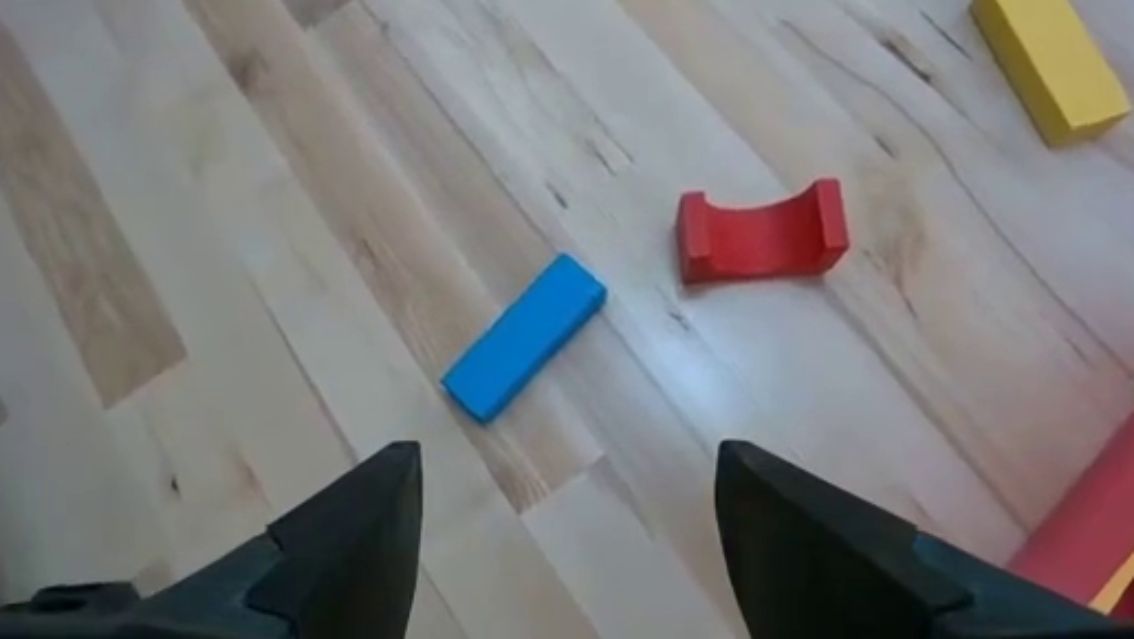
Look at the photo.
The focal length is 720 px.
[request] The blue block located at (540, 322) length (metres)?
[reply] Somewhere around 0.077 metres.
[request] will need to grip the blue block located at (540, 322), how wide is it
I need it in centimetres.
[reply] roughly 2.7 centimetres
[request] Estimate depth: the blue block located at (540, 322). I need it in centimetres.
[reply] About 29.6 centimetres.
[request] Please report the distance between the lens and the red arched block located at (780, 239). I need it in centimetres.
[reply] The red arched block located at (780, 239) sits about 29.3 centimetres away.
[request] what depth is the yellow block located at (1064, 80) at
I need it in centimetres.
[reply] That's 28.8 centimetres.
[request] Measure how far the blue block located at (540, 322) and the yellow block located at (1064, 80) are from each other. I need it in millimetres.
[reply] Best guess: 235 millimetres.
